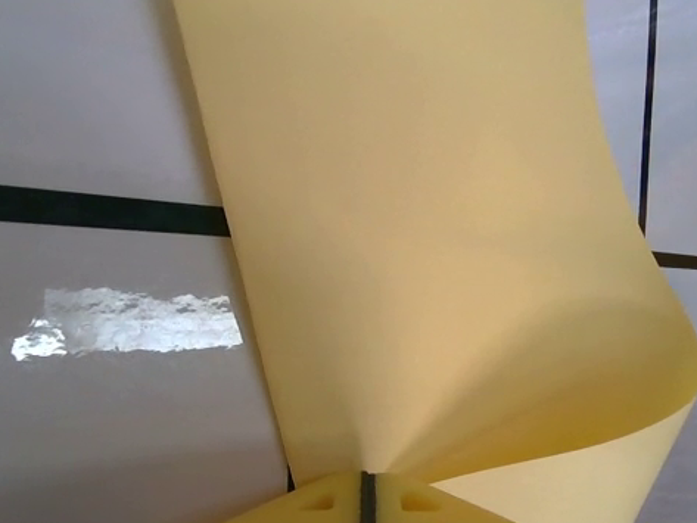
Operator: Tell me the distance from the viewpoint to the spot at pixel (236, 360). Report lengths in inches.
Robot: 3.2 inches
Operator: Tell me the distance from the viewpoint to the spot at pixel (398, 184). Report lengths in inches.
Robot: 3.8 inches
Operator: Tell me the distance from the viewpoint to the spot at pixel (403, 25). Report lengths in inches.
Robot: 3.8 inches
